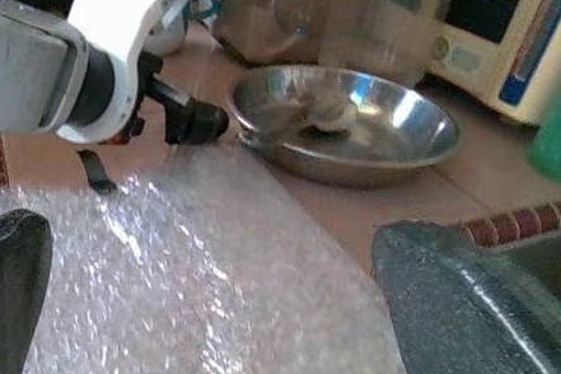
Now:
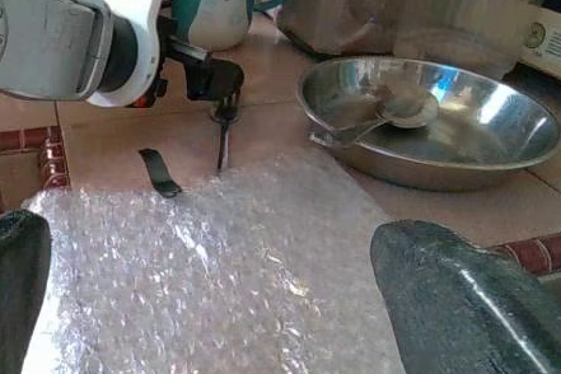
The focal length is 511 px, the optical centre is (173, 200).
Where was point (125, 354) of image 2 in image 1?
[60, 339]
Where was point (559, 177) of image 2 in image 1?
[457, 173]
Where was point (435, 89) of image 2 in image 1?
[354, 96]
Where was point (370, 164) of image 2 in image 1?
[293, 163]
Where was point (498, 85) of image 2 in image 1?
[407, 92]
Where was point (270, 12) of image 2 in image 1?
[206, 21]
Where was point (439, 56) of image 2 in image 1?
[358, 65]
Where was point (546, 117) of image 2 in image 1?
[447, 121]
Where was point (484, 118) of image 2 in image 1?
[395, 122]
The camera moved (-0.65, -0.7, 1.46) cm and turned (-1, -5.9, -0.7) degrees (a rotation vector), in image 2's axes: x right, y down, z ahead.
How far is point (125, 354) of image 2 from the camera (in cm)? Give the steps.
In image 1: (60, 339)
Lens distortion: small
Without the rotation = (60, 339) rotated by (1, 5.9, 0.7) degrees = (113, 326)
Disparity in y = 326 - 354 = -28 px
Pixels from centre = 326 - 200 = 126 px
Depth = (focal length * move down - pixels from centre * move ahead) / disparity = (511 * (-0.7) - 126 * 1.46) / (-28) = (-357.7 - 183.96) / (-28) = -541.66 / (-28) = 19.3 cm
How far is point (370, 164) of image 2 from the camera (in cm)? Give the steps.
In image 1: (293, 163)
Lens distortion: small
Without the rotation = (293, 163) rotated by (1, 5.9, 0.7) degrees = (351, 155)
Disparity in x = 351 - 370 = -19 px
Pixels from centre = 351 - 173 = 178 px
Depth = (focal length * move right - pixels from centre * move ahead) / disparity = (511 * (-0.65) - 178 * 1.46) / (-19) = (-332.15 - 259.88) / (-19) = -592.03 / (-19) = 31.2 cm
